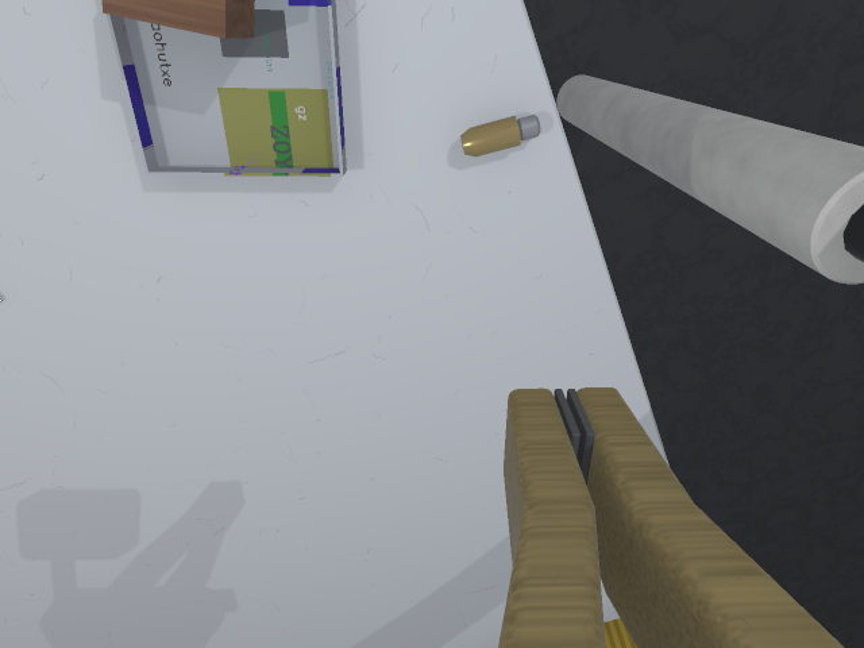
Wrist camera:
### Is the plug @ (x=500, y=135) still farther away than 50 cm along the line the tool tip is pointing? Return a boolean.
false

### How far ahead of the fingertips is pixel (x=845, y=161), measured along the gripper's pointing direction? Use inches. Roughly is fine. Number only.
11

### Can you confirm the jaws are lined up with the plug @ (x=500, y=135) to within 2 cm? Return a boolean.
false

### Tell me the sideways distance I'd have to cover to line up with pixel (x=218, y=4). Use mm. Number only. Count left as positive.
+132

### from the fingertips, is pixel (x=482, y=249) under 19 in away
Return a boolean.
true

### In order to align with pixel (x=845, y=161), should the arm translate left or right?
right

